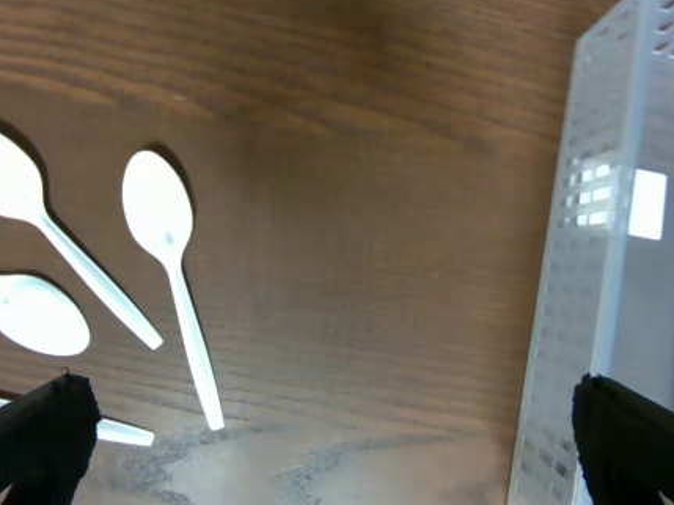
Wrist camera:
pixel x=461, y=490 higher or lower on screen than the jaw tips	Lower.
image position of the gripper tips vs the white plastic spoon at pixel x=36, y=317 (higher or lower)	Lower.
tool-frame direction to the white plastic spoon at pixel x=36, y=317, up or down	Down.
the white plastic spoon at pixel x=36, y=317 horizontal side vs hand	Left.
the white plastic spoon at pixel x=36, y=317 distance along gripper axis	169 millimetres.
